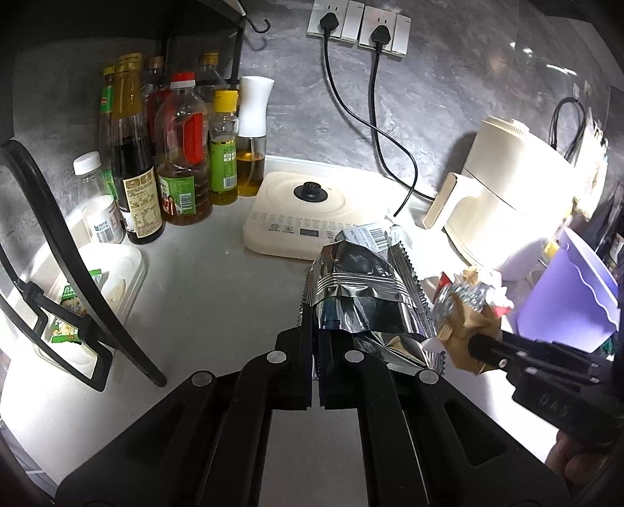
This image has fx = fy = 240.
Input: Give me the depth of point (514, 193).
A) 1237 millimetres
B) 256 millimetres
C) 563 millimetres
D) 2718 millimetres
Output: B
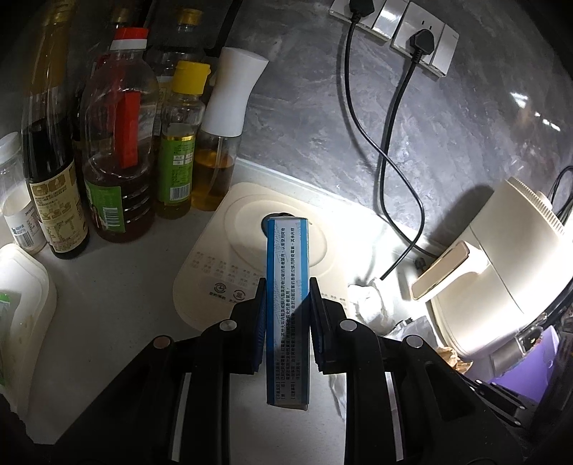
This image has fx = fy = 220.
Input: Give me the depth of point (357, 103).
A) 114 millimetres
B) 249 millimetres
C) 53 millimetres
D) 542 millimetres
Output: B
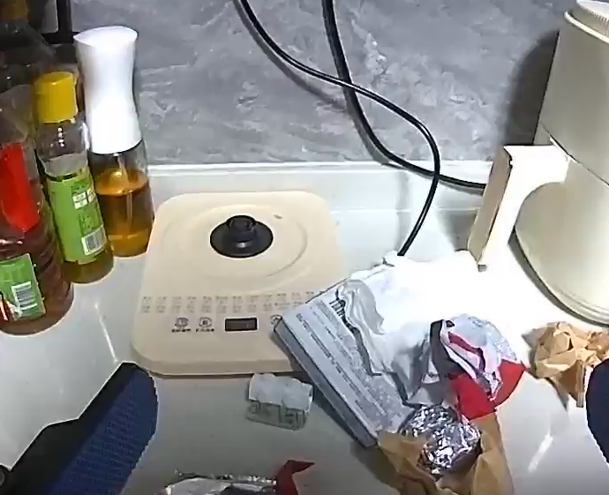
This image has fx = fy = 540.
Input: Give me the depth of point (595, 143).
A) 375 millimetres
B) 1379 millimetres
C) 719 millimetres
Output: A
